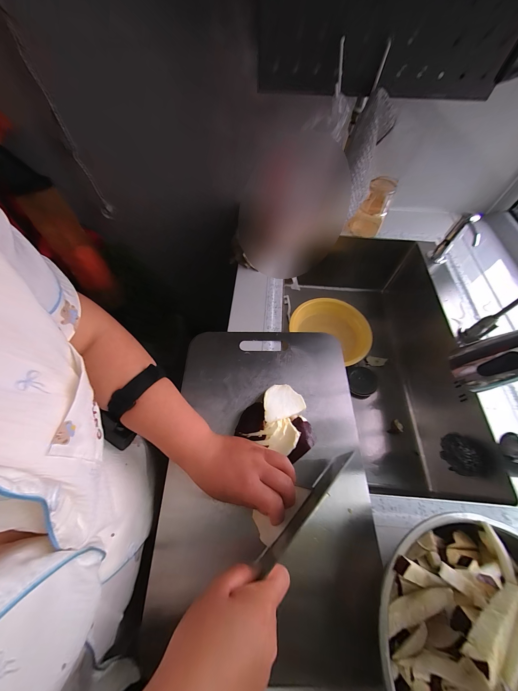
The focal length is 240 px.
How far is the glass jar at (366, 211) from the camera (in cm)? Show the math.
Edges: (390, 178), (357, 237)
True size ≈ 17.2 cm
Size in pixels = √((390 - 357)² + (237 - 178)²) = 68 px
Depth = focal length × true size / size in pixels = 240 × 17.2 / 68 = 60.7 cm
